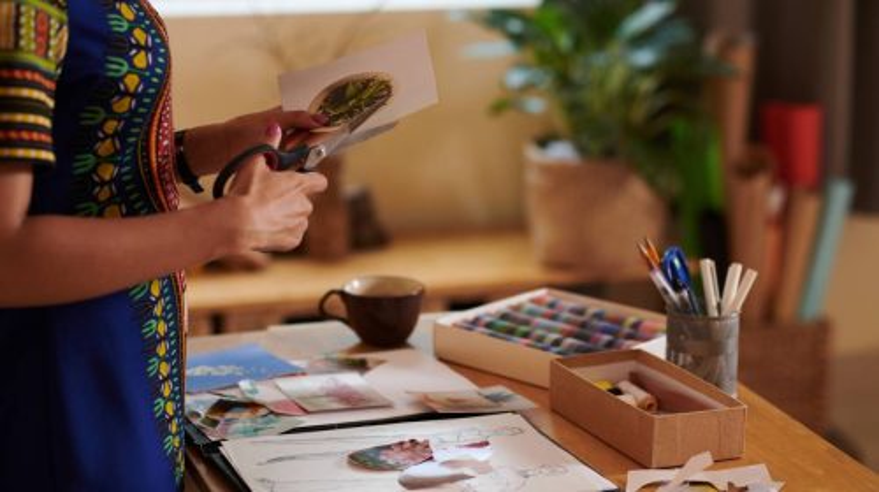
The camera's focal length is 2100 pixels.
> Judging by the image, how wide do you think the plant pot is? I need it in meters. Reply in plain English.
About 0.3 m, judging by the image.
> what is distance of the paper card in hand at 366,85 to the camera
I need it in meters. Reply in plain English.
The paper card in hand at 366,85 sits about 2.2 m away.
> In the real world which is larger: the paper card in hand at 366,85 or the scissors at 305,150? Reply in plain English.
The scissors, by longest dimension.
